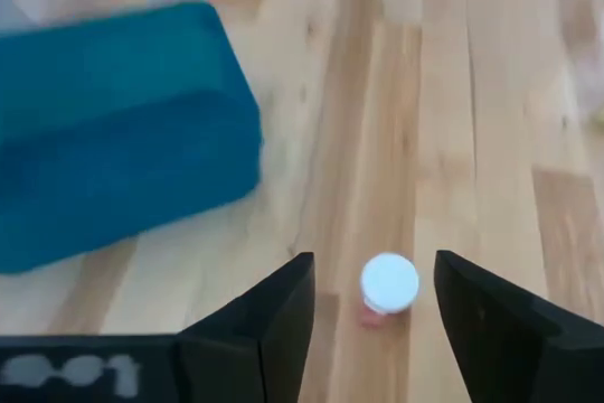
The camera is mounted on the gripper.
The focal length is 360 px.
Gripper aimed at the white cap near (389, 275), within 1.7 centimetres? Answer yes or no.
no
How much does the wrist need to advance for the fingertips to be even with the white cap near (389, 275)? Don't use digits.
five centimetres
